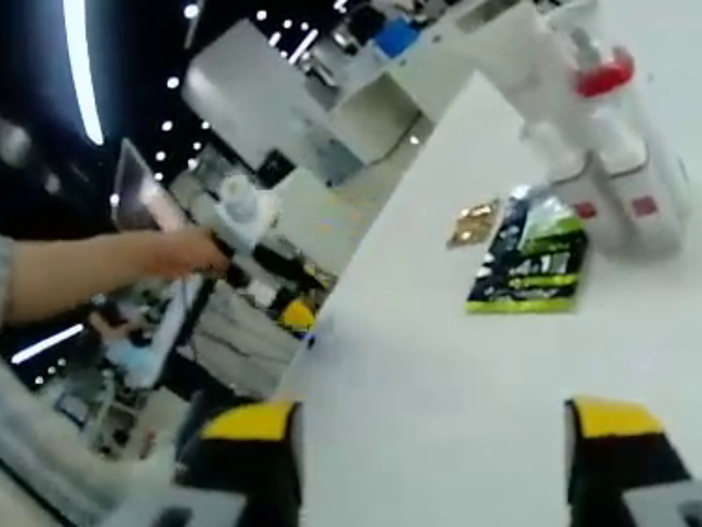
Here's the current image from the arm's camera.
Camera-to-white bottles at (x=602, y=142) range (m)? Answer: 0.178
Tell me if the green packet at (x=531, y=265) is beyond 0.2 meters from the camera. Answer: yes
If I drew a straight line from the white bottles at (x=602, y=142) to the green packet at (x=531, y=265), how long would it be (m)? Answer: 0.148
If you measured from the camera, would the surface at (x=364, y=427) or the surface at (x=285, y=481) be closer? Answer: surface at (x=285, y=481)
